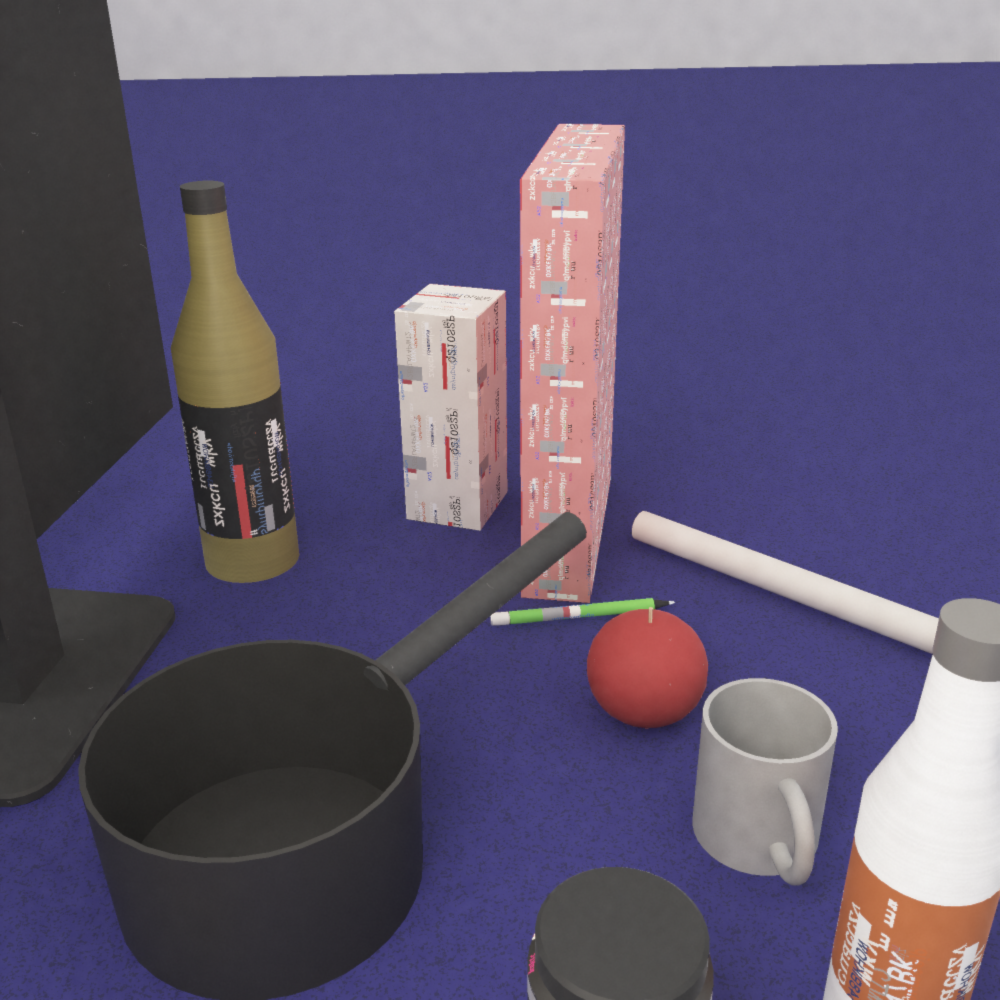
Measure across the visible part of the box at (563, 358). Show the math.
Actual span ≈ 36.4 cm
Endpoints: (554, 599), (573, 124)
Span in the image = sqrt((573 - 554)^2 + (599 - 124)^2) = 475 px
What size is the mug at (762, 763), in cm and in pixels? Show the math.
Actual span ≈ 10.6 cm
Endpoints: (744, 872), (777, 680)
Span in the image = sqrt((777 - 744)^2 + (872 - 680)^2) = 195 px
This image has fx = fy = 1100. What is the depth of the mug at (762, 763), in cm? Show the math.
Depth = focal length * actual span / span in the image = 1100 * 10.6 / 195 = 59.8 cm
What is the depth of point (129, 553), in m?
0.911
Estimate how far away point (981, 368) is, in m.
1.258
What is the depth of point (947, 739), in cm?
41.8
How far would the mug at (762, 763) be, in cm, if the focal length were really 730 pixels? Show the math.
Depth = focal length * actual span / span in the image = 730 * 10.6 / 195 = 39.7 cm
